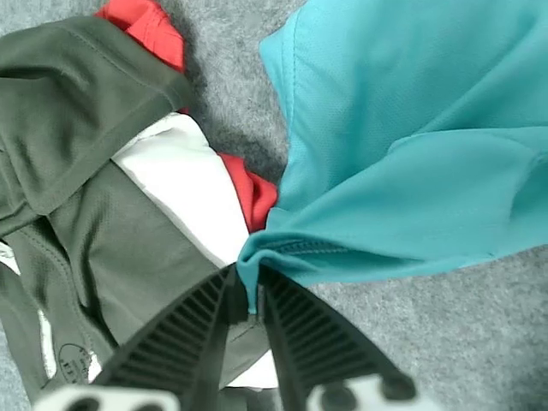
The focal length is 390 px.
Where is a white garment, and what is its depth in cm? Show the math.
Position in the image: (184, 192)
Edge pixels: (167, 215), (222, 163)
Apparent size = √((222 - 167)² + (215 - 163)²) = 76 px
Physical size ≈ 3.3 cm
Distance from the camera = focal length · physical size / apparent size = 390 · 3.3 / 76 = 16.9 cm
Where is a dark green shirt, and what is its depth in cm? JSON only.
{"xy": [77, 110], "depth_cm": 16.8}
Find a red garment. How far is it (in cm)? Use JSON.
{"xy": [145, 21], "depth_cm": 17.6}
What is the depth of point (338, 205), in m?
0.134
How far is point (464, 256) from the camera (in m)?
0.136
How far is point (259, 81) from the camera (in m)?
0.187
